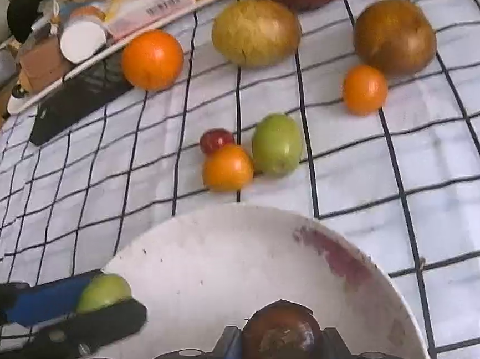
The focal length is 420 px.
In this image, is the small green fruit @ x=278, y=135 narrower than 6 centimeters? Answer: yes
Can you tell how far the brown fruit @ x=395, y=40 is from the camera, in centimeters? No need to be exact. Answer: 21
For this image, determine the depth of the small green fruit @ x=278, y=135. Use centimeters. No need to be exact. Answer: 22
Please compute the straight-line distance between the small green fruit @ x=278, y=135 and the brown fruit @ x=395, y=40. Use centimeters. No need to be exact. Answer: 9
